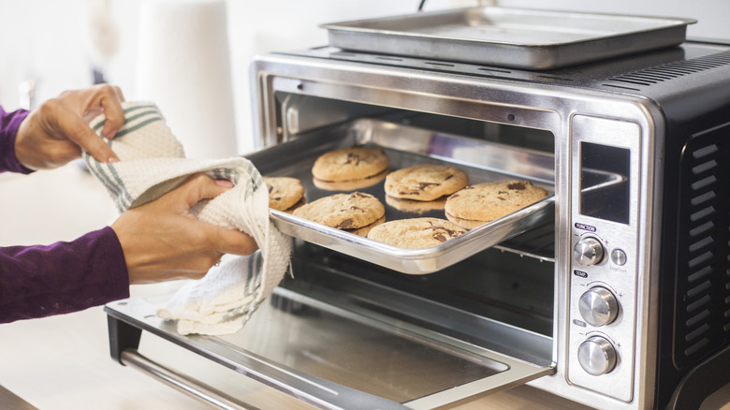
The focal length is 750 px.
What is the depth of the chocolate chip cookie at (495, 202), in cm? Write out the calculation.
Endpoints: (448, 219), (536, 185)
Actual size: about 10.2 cm
Size in pixels = sqrt((536 - 448)^2 + (219 - 185)^2) = 94 px
Distance = focal length * actual size / size in pixels = 750 * 10.2 / 94 = 81.4 cm
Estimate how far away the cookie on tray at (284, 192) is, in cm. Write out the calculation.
Endpoints: (268, 192), (305, 192)
Actual size: about 4.4 cm
Size in pixels = 305 - 268 = 37 px
Distance = focal length * actual size / size in pixels = 750 * 4.4 / 37 = 89.2 cm
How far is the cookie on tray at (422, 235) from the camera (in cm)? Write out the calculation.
Endpoints: (367, 236), (465, 230)
Actual size: about 10.0 cm
Size in pixels = sqrt((465 - 367)^2 + (236 - 230)^2) = 98 px
Distance = focal length * actual size / size in pixels = 750 * 10.0 / 98 = 76.5 cm
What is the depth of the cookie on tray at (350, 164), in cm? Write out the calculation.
Endpoints: (311, 170), (388, 158)
Actual size: about 10.3 cm
Size in pixels = sqrt((388 - 311)^2 + (170 - 158)^2) = 78 px
Distance = focal length * actual size / size in pixels = 750 * 10.3 / 78 = 99.0 cm
